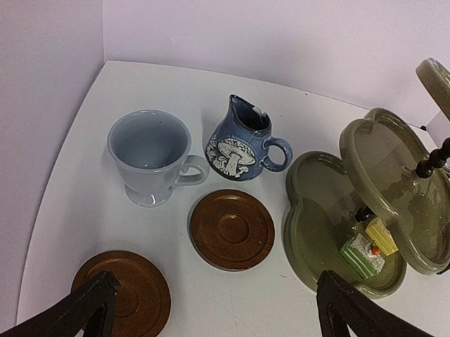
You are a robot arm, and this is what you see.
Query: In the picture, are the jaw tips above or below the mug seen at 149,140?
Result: below
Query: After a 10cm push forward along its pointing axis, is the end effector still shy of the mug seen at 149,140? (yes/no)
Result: yes
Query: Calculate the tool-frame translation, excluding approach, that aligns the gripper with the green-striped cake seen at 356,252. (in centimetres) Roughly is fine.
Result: 19cm to the right; 14cm down
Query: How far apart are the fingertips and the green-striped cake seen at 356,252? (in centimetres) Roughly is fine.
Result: 28cm
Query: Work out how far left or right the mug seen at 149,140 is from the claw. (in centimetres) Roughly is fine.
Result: 8cm to the left
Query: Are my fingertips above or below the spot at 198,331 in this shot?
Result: above
